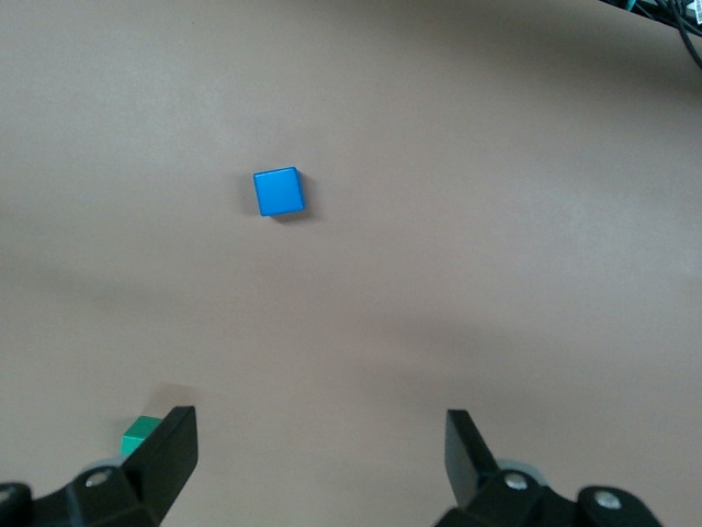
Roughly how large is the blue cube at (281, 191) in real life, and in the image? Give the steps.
Real size ≈ 5.6 cm
Opposite edges: (255, 196), (304, 188)
Size in the image = √((304 − 255)² + (196 − 188)²) = 50 px
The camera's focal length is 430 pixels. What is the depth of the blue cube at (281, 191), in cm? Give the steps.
Distance from the camera = focal length × real size ÷ size in the image = 430 × 5.6 ÷ 50 = 48.2 cm
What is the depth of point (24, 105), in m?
0.51
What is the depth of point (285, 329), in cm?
56.0
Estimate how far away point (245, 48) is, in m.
0.51
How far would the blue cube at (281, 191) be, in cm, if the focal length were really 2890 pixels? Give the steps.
Distance from the camera = focal length × real size ÷ size in the image = 2890 × 5.6 ÷ 50 = 323.7 cm
